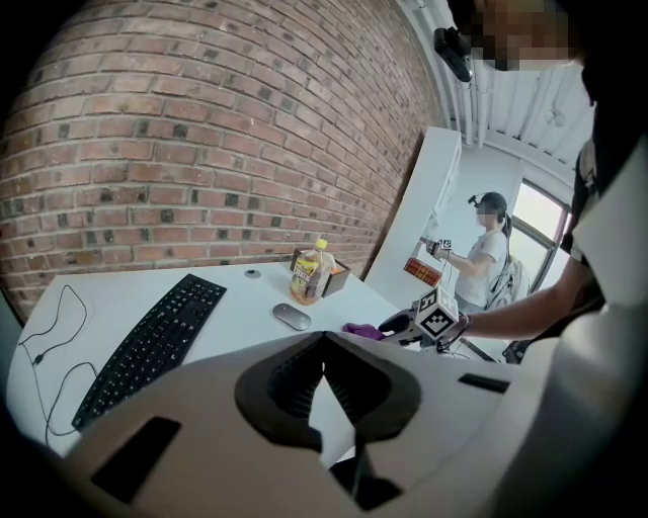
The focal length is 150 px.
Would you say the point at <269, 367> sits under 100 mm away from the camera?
yes

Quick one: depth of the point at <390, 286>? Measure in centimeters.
~120.0 cm

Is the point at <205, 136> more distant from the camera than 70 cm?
no

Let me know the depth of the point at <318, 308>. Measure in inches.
~18.7 in

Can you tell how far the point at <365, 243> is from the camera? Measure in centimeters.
~115.0 cm

